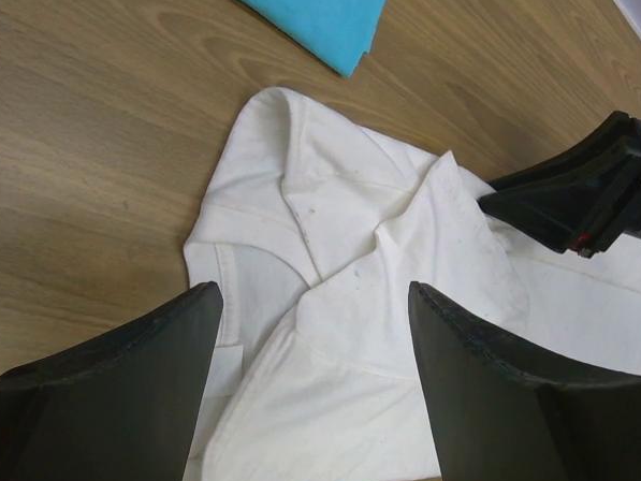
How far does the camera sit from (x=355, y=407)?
1.000ft

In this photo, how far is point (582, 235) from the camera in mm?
328

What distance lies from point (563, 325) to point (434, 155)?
0.277 m

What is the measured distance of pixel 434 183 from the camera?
326 millimetres

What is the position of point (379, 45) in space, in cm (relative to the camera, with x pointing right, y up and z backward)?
(4.4, 14.6, -31.3)

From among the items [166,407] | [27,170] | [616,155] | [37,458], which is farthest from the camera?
[616,155]

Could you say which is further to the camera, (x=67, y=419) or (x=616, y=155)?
(x=616, y=155)

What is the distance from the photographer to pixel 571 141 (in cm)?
45.7

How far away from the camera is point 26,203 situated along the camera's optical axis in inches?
8.15

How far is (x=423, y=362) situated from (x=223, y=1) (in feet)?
0.772

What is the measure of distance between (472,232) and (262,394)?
21.8 cm

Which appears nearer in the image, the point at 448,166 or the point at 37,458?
the point at 37,458

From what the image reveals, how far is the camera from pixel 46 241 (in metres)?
0.212

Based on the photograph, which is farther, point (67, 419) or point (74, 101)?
point (74, 101)

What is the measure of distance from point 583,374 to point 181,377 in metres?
0.095

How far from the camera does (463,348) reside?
9.2 cm

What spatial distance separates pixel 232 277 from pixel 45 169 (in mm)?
113

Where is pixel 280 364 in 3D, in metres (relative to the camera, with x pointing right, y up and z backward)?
(-0.025, -0.080, -0.269)

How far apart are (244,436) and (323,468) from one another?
7.6 centimetres

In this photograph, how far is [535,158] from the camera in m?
0.423

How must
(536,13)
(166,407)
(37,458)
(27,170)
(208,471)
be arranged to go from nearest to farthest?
(37,458) → (166,407) → (27,170) → (208,471) → (536,13)

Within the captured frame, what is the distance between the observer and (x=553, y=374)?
2.67 inches

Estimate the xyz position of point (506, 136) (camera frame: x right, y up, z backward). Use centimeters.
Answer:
(17.8, 9.9, -39.7)
